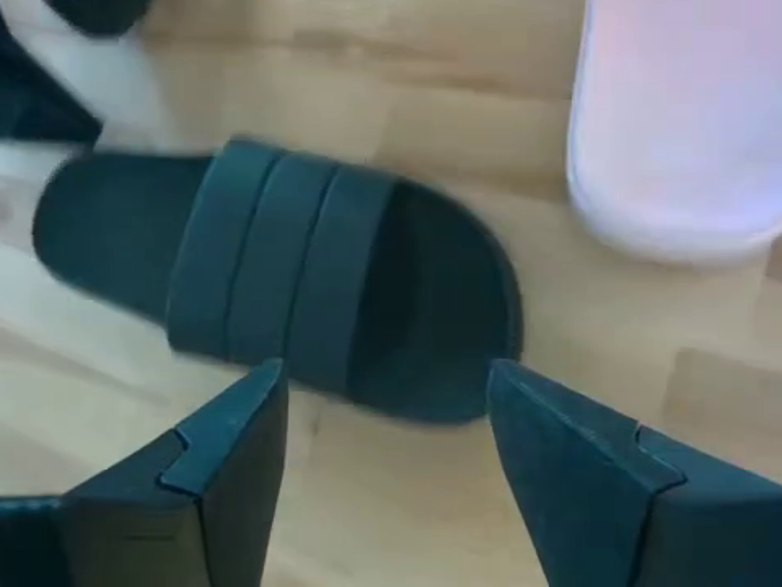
**how far till the fingertips are even with the black slide at pixel x=290, y=255
[cm]**
8.7 centimeters

**fingertips—the pale pink slide at pixel x=714, y=82 distance? [cm]**
16.3 centimeters

**With respect to the gripper, is the black slide at pixel x=290, y=255 located on the left or on the right?**
left

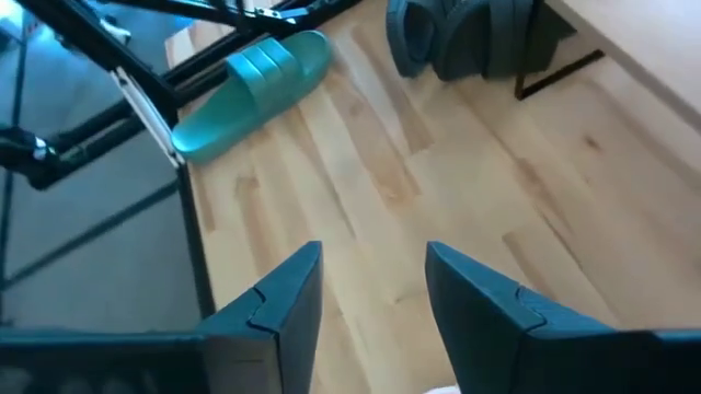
**how far till the fingertips are even with the green slide at pixel x=278, y=69
[cm]**
39.5 centimeters

**With respect to the gripper, is the green slide at pixel x=278, y=69 located on the left or on the right?**
left

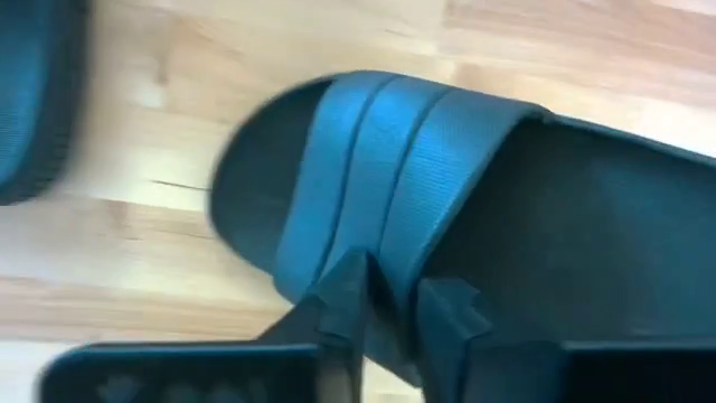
**how far till the fingertips are even with the black slide at pixel x=43, y=24
[cm]**
5.0 centimeters

**With respect to the gripper, is the black slide at pixel x=43, y=24 located on the left or on the right?**
left

